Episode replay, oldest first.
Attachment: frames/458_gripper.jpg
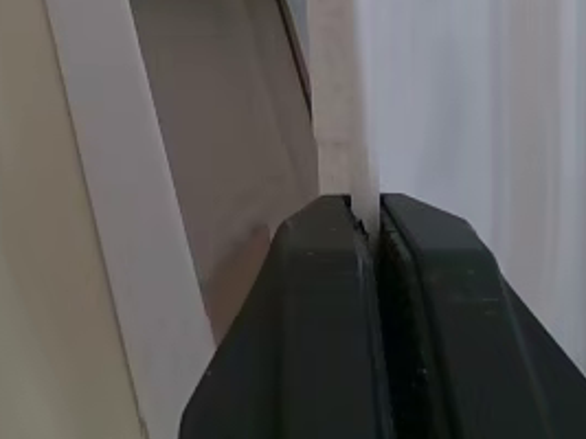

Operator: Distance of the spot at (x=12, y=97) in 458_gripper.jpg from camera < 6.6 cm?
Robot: nope
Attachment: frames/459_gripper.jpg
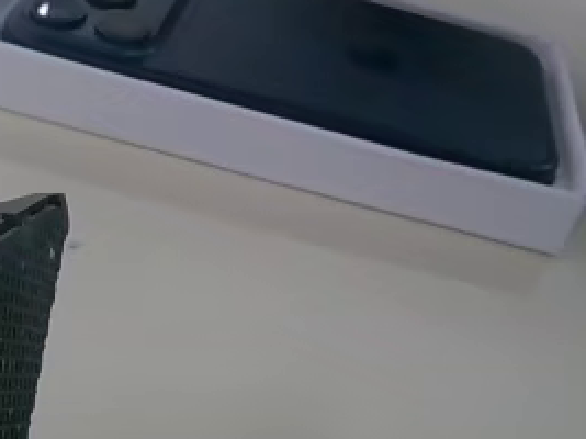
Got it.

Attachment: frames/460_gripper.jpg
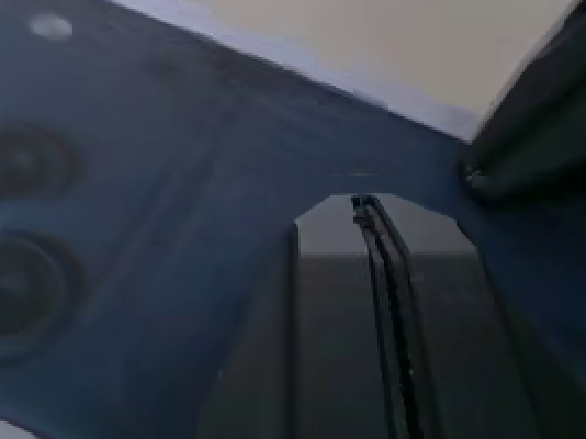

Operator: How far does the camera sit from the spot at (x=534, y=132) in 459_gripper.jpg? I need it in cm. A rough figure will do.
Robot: I'd say 24 cm.
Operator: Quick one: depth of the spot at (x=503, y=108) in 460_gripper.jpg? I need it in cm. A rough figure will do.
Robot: 14 cm, roughly.
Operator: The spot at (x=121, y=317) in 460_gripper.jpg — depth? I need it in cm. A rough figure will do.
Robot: It's about 10 cm away.
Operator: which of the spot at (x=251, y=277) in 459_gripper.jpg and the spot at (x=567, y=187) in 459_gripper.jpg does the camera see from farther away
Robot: The spot at (x=567, y=187) in 459_gripper.jpg is further.
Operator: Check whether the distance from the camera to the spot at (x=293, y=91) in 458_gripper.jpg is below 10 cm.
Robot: nope
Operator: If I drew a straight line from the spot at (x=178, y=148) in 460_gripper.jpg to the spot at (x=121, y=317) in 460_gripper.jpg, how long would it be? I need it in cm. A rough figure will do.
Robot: About 4 cm, straight-line.
